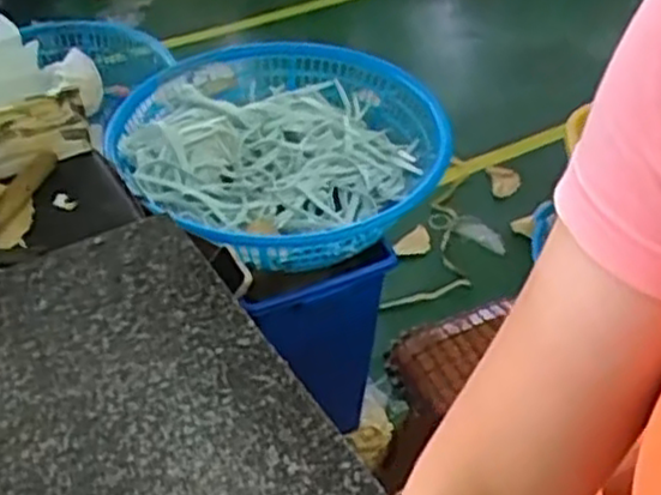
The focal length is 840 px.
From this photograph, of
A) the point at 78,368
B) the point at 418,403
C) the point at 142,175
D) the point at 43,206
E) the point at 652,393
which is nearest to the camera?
the point at 652,393

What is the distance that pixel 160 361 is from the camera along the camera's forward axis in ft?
2.45

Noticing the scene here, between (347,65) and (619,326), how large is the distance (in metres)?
1.08

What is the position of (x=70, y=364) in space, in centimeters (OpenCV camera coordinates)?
(-23.2, 10.5, 73.8)

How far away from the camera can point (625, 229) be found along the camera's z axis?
28.6 centimetres

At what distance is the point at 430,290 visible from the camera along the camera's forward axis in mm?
1750

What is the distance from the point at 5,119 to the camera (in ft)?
2.98

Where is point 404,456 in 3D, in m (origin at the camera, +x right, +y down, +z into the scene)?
(0.101, 0.284, 1.135)

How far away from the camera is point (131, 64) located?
5.825ft

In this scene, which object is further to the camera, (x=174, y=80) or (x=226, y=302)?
(x=174, y=80)

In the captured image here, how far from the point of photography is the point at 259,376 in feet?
2.41

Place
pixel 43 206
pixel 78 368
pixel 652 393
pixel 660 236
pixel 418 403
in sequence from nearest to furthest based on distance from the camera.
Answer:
pixel 660 236 < pixel 652 393 < pixel 78 368 < pixel 43 206 < pixel 418 403

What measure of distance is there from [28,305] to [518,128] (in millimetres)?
1871

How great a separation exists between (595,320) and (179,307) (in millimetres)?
542

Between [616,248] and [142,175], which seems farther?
[142,175]

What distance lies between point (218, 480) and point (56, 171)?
1.560ft

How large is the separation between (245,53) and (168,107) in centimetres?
16.4

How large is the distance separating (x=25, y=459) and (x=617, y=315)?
52.8 cm

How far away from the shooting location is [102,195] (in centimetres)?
95.2

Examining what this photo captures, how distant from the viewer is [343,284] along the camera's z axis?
1.23 m

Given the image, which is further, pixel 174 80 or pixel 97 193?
pixel 174 80

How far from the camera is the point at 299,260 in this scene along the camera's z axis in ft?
3.84

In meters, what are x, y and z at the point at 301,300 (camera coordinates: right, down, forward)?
(-0.042, 0.076, 1.201)
